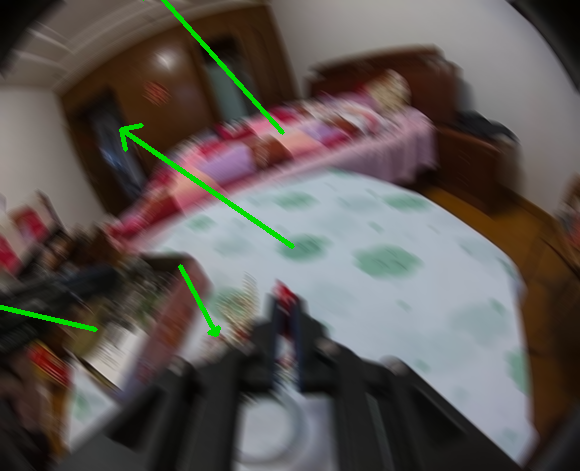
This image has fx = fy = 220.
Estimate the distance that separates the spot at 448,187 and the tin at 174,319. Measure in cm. 164.5
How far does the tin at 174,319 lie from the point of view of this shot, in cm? 21.7
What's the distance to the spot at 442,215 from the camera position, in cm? 23.9
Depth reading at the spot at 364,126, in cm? 106.2
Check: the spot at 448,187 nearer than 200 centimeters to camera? yes
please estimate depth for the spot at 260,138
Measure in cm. 105.9
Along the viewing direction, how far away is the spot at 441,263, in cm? 19.0
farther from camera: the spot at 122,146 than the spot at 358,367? yes
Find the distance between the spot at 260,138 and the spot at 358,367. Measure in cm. 117.2
